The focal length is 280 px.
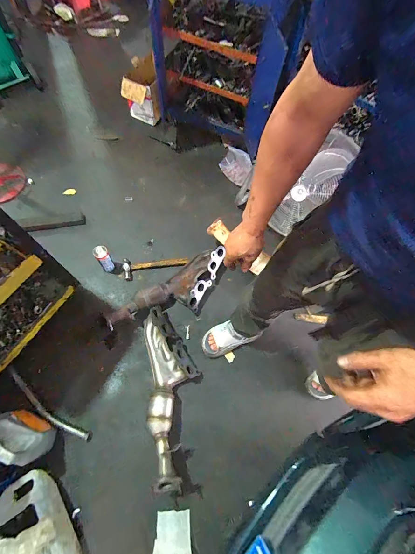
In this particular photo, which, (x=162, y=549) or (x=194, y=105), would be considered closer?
(x=162, y=549)

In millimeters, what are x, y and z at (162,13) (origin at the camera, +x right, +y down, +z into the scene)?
(-223, -1316, 1388)

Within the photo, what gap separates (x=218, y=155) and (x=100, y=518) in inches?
74.39

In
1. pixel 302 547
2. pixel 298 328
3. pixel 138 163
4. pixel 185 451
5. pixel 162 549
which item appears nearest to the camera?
pixel 302 547

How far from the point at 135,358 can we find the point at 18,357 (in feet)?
1.55

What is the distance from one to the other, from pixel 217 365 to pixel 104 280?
2.246ft

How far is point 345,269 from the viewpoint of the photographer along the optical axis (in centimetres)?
53.7

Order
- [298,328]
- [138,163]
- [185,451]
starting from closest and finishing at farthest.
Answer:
[185,451]
[298,328]
[138,163]

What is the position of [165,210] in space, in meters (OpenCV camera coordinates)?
(-0.259, -0.405, 1.704)

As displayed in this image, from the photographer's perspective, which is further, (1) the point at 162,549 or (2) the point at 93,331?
(2) the point at 93,331

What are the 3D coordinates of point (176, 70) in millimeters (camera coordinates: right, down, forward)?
(-170, -1133, 1525)

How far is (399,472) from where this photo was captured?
542 millimetres

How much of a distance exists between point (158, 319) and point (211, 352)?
28.7 cm

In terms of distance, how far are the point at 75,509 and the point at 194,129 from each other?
195.0 centimetres

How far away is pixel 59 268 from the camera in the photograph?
1265 mm

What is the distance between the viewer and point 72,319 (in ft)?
4.09

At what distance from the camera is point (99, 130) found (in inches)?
75.59

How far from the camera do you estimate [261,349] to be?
1347mm

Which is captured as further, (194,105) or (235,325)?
(194,105)

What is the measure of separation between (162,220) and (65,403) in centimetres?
108.7

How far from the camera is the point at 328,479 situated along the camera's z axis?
0.61 meters

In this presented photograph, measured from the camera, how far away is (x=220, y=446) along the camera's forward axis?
1225 millimetres

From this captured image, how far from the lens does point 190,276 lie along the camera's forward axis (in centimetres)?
135.9
